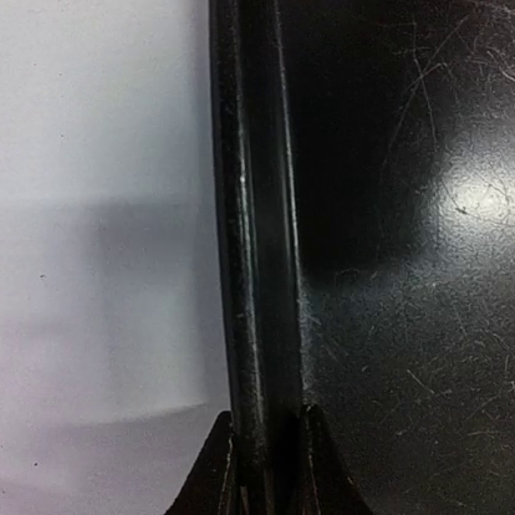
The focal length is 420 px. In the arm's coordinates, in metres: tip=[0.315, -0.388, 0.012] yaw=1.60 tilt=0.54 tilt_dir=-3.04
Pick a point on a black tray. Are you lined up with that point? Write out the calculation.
Black tray: pixel (448, 92)
Where the gripper would land: (268, 424)
Offset right in the image ~ 0.045 m
Offset up in the image ~ 0.082 m
Image right, in the arm's axes = (cos(yaw), sin(yaw)) = (cos(1.60), sin(1.60)) = (-0.029, 1.000)
Image up, in the arm's axes = (-sin(yaw), cos(yaw)) = (-1.000, -0.029)
Move = offset right * image right + offset up * image up = 0.045 * (-0.029, 1.000) + 0.082 * (-1.000, -0.029) = (-0.083, 0.043) m
New position = tip + move = (0.315, -0.388) + (-0.083, 0.043) = (0.232, -0.345) m
Distance to move = sqrt((-0.083)**2 + 0.043**2) = 0.093 m
Lined up (within 0.02 m)? 0.093 >= 0.02, so no
